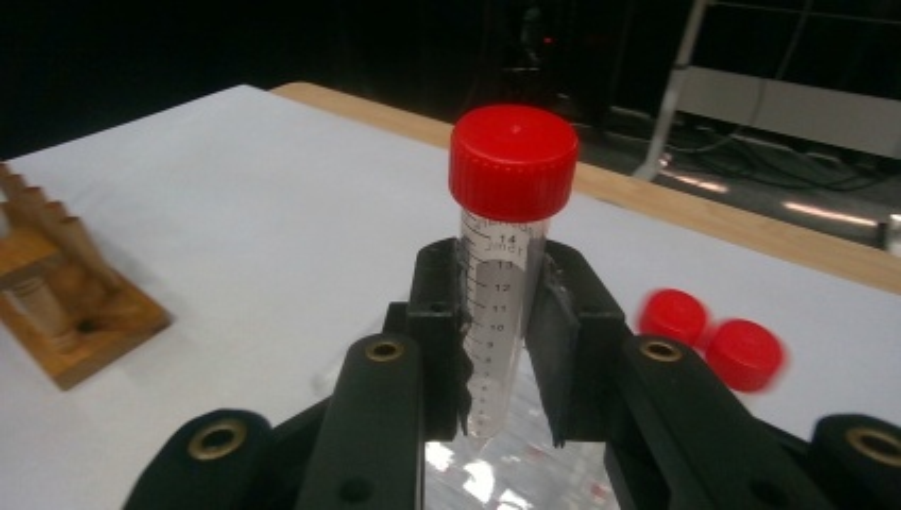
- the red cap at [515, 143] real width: 1.8 cm
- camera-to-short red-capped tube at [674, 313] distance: 14.7 cm
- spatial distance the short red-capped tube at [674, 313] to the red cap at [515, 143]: 10.9 cm
